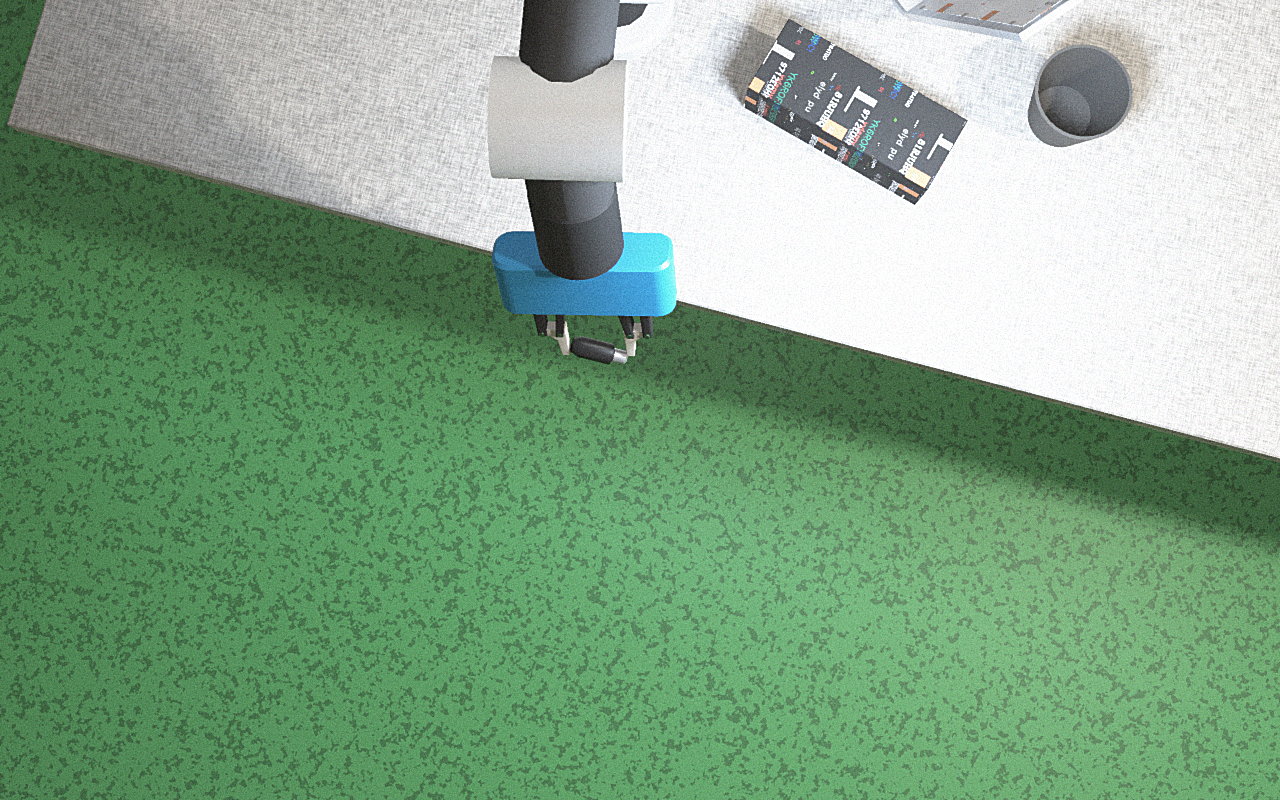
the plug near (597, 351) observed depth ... 4.1 ft
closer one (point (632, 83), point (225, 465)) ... point (632, 83)
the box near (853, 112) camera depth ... 4.4 ft
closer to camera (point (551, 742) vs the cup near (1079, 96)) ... the cup near (1079, 96)
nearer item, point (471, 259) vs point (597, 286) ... point (597, 286)
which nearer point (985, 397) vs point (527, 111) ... point (527, 111)
